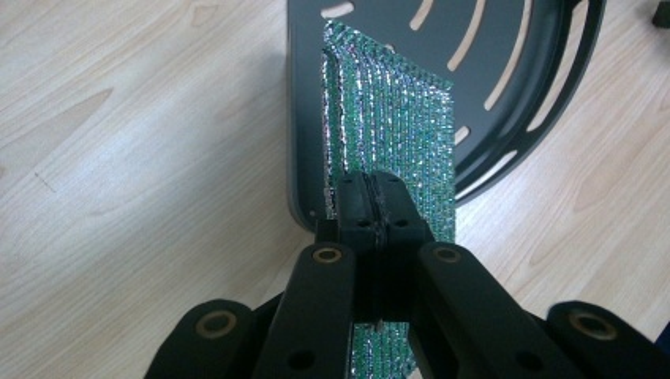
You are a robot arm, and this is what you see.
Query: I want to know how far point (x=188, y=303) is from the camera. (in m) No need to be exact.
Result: 0.21 meters
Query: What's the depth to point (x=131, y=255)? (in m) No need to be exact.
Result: 0.20 meters
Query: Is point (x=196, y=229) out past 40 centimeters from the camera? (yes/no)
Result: no
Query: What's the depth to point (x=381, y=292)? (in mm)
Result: 85 millimeters
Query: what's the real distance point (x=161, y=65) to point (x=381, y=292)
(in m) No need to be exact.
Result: 0.20 meters
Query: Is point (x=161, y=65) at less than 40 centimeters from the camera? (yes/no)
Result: yes
